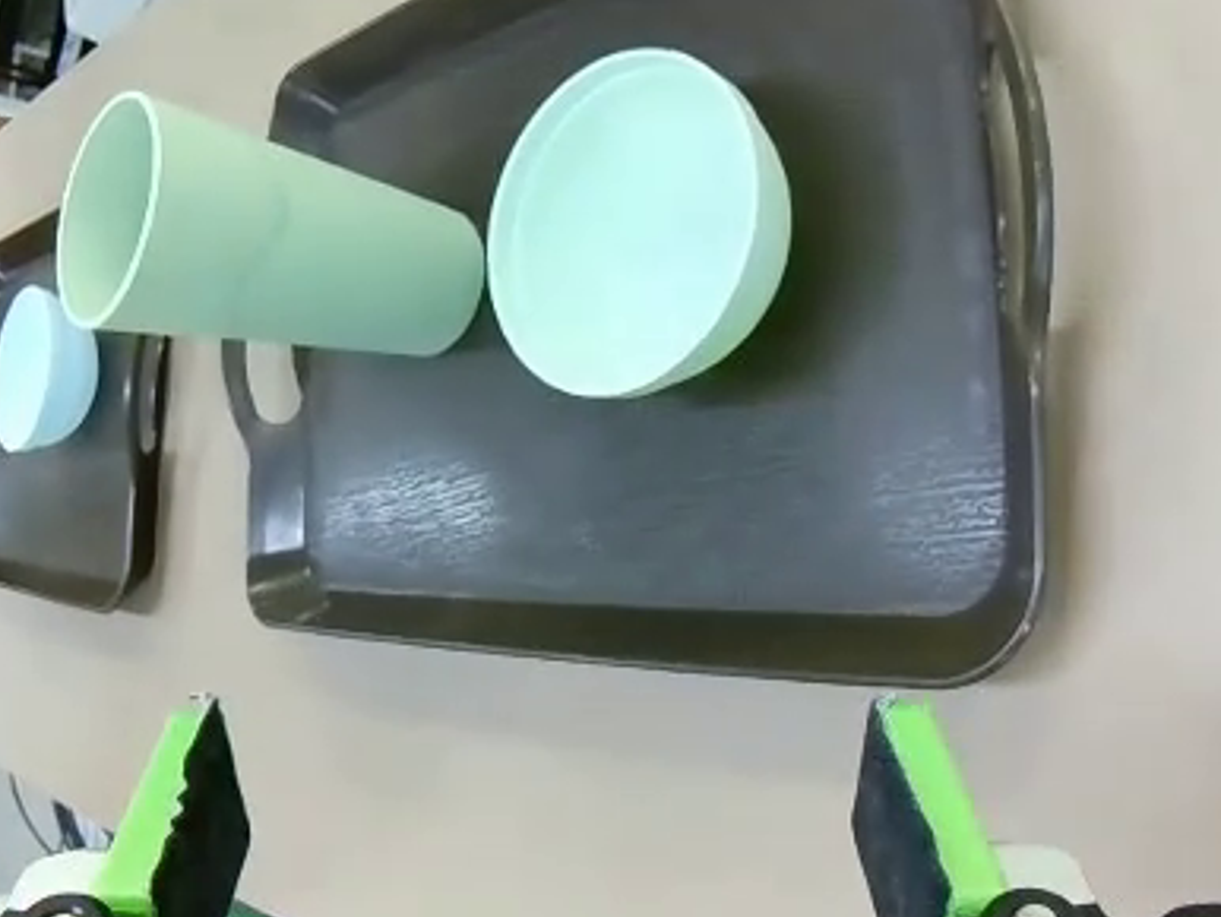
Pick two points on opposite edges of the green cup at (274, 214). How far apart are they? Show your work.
Actual size ≈ 7.4 cm
Opposite edges: (264, 341), (280, 146)
Size in the image = sqrt((280 - 264)^2 + (341 - 146)^2) = 196 px
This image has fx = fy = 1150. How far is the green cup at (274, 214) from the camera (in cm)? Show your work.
Distance = focal length * actual size / size in the image = 1150 * 7.4 / 196 = 43.4 cm
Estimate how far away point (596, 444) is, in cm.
43.0
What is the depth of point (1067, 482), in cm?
30.5
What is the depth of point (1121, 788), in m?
0.280
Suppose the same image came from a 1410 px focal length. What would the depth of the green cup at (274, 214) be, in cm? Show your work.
Distance = focal length * actual size / size in the image = 1410 * 7.4 / 196 = 53.2 cm
